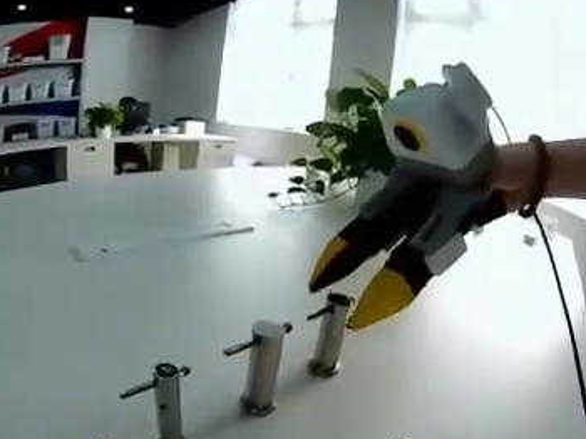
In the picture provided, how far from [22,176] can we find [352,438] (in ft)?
16.404

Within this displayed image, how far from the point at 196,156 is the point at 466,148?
342.0 centimetres

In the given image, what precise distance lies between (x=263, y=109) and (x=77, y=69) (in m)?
2.982

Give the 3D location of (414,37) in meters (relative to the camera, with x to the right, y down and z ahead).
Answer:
(1.037, -1.557, 2.586)

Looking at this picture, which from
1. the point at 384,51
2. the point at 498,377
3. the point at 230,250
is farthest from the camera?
the point at 384,51

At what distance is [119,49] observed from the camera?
15.219ft

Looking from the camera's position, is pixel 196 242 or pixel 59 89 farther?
pixel 59 89

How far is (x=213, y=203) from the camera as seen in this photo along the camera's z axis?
2.482ft

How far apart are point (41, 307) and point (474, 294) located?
578 millimetres

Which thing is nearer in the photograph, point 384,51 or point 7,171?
point 384,51

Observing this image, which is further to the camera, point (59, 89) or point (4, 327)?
point (59, 89)

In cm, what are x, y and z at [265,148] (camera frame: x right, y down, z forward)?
(-29.6, -81.4, 398.3)

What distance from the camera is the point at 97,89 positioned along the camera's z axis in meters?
4.531

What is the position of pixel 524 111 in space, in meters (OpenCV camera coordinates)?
(1.648, -0.848, 2.057)

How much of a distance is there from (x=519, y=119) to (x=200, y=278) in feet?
8.395

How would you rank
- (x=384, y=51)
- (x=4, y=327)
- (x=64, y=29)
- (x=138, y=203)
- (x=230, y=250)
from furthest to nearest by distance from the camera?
1. (x=64, y=29)
2. (x=384, y=51)
3. (x=138, y=203)
4. (x=230, y=250)
5. (x=4, y=327)

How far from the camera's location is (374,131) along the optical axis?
0.832 metres

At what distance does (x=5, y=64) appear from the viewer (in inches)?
133.13

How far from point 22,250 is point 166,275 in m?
0.240

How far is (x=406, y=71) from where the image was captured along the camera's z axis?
2.686 metres

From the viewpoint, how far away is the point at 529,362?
32.4cm

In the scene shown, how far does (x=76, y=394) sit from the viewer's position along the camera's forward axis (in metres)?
0.191

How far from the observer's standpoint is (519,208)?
25.5cm
